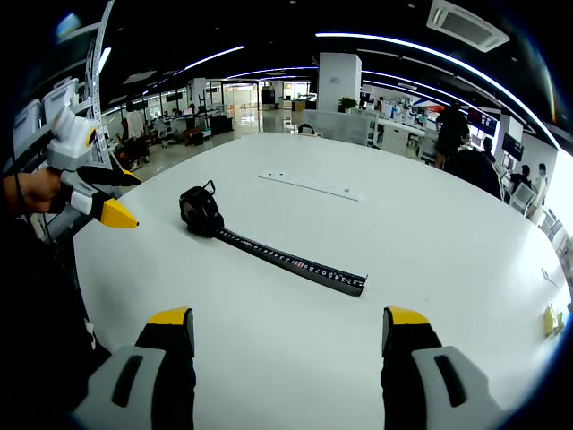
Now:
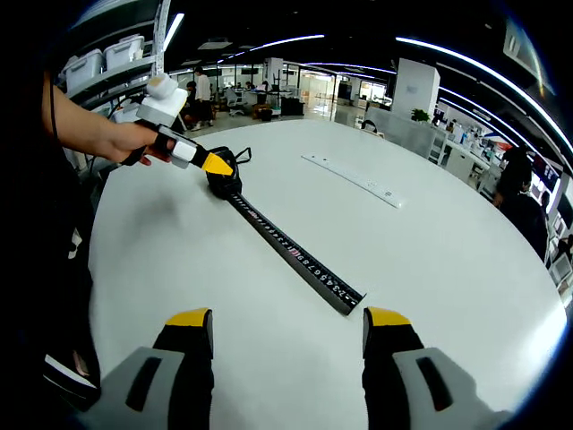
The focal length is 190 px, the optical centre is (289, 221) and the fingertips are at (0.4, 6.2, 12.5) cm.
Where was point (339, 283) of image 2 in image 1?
[344, 275]
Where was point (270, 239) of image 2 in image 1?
[273, 260]
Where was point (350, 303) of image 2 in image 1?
[358, 285]
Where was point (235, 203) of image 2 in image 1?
[225, 238]
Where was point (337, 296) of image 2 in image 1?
[347, 284]
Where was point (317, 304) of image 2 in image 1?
[330, 296]
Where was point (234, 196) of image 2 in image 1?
[220, 232]
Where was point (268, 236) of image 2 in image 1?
[269, 258]
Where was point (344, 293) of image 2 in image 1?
[351, 280]
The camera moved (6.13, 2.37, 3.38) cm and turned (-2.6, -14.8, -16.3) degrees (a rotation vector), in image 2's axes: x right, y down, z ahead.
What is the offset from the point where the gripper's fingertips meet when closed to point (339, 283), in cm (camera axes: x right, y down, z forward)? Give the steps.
Match in image 1: (344, 275)
Lens distortion: small
With the camera's turn undone = (344, 275) rotated by (2.6, 14.8, 16.3) degrees = (382, 293)
Disparity in x = 382 − 339 = 43 px
Pixels from centre = 382 − 289 = 93 px
Depth = (focal length × move right − pixels from centre × move ahead) ÷ disparity = (190 × 6.13 − 93 × 3.38) ÷ 43 = (1164.7 − 314.34) ÷ 43 = 850.36 ÷ 43 = 19.8 cm
Right of the camera ≈ 5.5 cm
Down from the camera ≈ 6.9 cm
Offset = (right, down, depth) − fingertips = (5.5, 6.9, 19.8) − (0.4, 6.2, 12.5) = (5.1, 0.7, 7.3) cm
Would the fingertips close on that exact spot? no
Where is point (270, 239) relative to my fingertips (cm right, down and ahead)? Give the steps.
Match in image 1: (273, 260)
Lens distortion: small
With the camera's turn undone = (273, 260) rotated by (2.6, 14.8, 16.3) degrees = (313, 252)
Disparity in x = 313 − 270 = 43 px
Pixels from centre = 313 − 289 = 24 px
Depth = (focal length × move right − pixels from centre × move ahead) ÷ disparity = (190 × 6.13 − 24 × 3.38) ÷ 43 = (1164.7 − 81.12) ÷ 43 = 1083.58 ÷ 43 = 25.2 cm
Right of the camera = (x − centre x) × depth ÷ focal length = (270 − 289) × 25.2 ÷ 190 = -2.5 cm
Down from the camera = (y − centre y) × depth ÷ focal length = (239 − 221) × 25.2 ÷ 190 = 2.4 cm
Offset = (right, down, depth) − fingertips = (-2.5, 2.4, 25.2) − (0.4, 6.2, 12.5) = (-2.9, -3.8, 12.7) cm
Would the fingertips close on that exact spot? no
